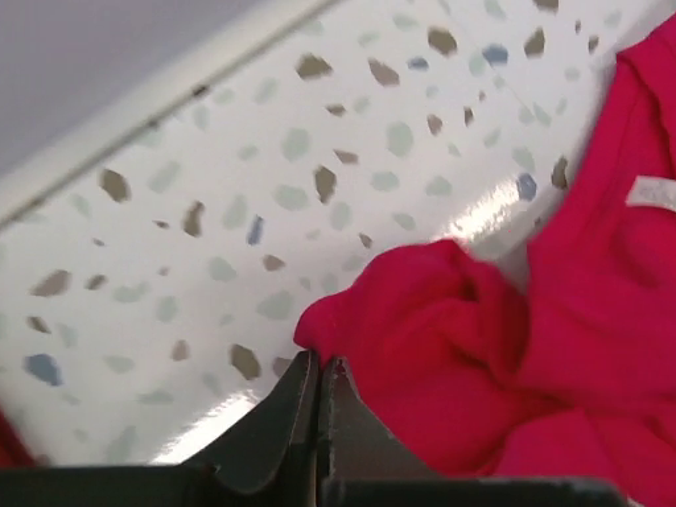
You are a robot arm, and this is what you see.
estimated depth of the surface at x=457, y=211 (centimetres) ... 28.8
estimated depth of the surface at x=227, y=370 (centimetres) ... 26.8
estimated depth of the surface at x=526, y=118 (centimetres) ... 30.0
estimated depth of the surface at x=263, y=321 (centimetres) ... 27.3
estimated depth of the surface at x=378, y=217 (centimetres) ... 28.6
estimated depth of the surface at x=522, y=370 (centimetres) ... 24.3
